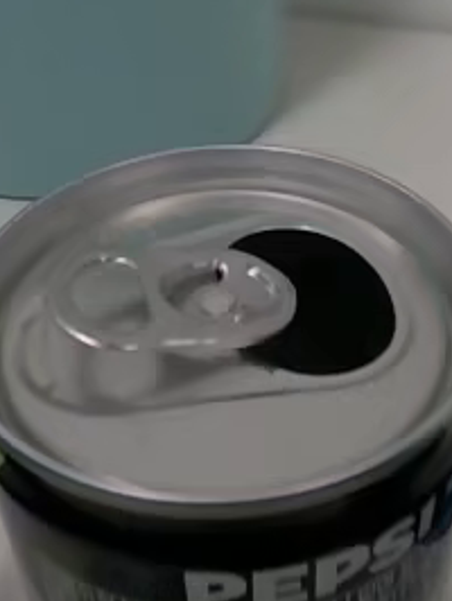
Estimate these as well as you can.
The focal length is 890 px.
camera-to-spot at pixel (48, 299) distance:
9.2 cm.
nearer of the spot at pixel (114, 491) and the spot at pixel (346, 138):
The spot at pixel (114, 491).
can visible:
1.
